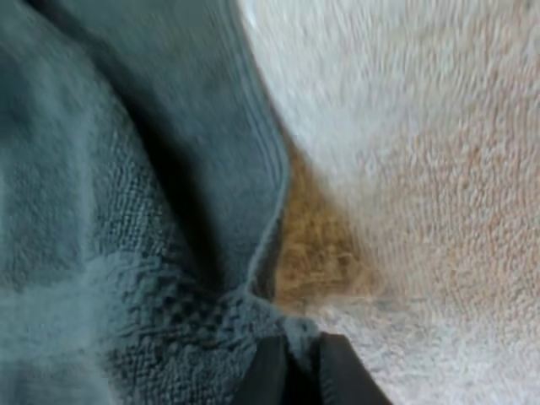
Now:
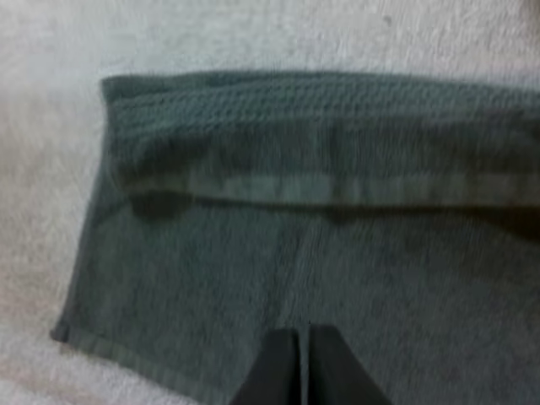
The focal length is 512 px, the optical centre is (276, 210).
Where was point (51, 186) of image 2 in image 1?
out of view
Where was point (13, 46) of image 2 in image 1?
out of view
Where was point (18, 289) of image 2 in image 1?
out of view
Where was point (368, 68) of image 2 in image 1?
out of view
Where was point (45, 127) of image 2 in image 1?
out of view
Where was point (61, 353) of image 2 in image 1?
out of view
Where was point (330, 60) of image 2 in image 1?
out of view
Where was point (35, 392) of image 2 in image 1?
out of view
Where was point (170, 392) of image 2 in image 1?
out of view
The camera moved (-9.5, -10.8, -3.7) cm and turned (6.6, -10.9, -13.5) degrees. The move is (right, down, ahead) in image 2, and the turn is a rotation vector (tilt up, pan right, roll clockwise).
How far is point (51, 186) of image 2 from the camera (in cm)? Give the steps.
In image 1: out of view, so can't triangulate
Depth by eye ≈ 36.7 cm
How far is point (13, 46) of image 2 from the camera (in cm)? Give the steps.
In image 1: out of view, so can't triangulate
Depth by eye ≈ 38.9 cm
